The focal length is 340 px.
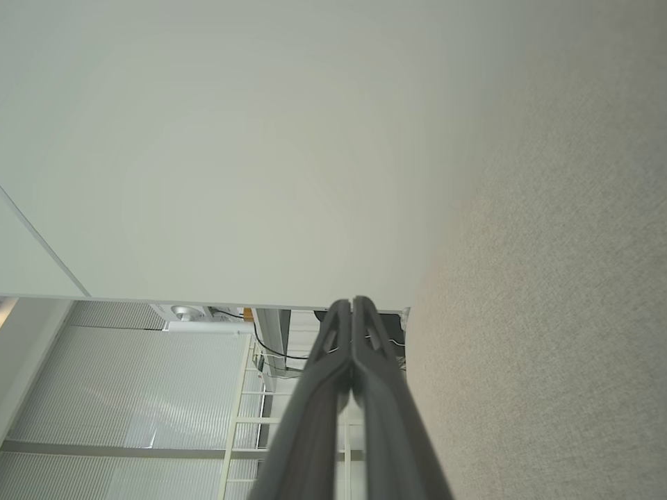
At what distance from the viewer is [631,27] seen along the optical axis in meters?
0.19

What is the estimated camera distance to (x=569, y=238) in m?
0.22

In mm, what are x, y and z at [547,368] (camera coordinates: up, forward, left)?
(-84, 235, -151)

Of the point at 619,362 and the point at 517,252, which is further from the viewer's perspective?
the point at 517,252

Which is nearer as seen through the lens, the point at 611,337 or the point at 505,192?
the point at 611,337

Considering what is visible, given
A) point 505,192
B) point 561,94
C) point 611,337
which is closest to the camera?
point 611,337

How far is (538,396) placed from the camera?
0.24 m

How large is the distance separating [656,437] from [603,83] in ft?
0.68

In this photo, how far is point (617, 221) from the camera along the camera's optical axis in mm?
185

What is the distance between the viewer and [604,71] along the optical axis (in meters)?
0.21

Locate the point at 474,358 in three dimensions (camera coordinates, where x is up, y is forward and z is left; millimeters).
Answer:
(-119, 370, -154)

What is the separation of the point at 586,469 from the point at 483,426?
145 millimetres

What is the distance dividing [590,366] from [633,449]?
0.151ft

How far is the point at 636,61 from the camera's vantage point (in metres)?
0.18

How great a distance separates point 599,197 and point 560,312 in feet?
0.26

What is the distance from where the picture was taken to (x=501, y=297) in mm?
319

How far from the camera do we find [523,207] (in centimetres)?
29.3

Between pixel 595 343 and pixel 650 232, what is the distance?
0.07m

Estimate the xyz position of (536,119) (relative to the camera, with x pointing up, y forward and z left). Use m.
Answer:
(0.116, 0.293, -0.179)

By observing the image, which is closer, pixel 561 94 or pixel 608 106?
pixel 608 106

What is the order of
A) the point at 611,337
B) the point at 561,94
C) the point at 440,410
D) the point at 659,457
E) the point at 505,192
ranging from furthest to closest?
the point at 440,410 > the point at 505,192 > the point at 561,94 > the point at 611,337 > the point at 659,457

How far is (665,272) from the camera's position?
152mm

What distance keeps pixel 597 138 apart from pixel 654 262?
0.299 feet
